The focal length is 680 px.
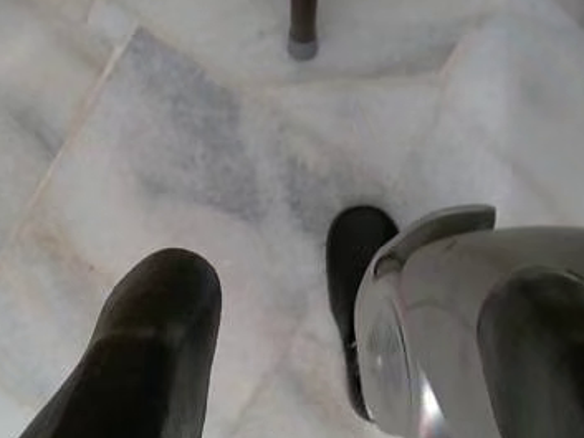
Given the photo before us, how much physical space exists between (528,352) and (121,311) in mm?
52

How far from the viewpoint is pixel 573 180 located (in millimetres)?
597

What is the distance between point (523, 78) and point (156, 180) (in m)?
0.340

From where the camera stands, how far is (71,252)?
0.622m

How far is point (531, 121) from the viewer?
1.959ft

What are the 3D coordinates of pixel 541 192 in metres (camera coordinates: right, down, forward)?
(0.224, -0.023, 0.599)

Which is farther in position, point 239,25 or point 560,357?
point 239,25

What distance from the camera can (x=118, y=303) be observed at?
0.087 metres

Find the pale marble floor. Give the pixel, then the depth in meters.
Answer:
(20, 126), 0.619 meters

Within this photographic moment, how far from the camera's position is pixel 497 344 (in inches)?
3.82

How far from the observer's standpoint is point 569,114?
0.595m

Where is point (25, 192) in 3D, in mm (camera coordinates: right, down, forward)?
(-246, -24, 622)

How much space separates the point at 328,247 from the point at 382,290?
10.96 inches

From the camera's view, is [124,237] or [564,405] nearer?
[564,405]

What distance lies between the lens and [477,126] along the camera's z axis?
0.599m

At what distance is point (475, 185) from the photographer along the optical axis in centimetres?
60.1

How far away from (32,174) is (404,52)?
0.354m
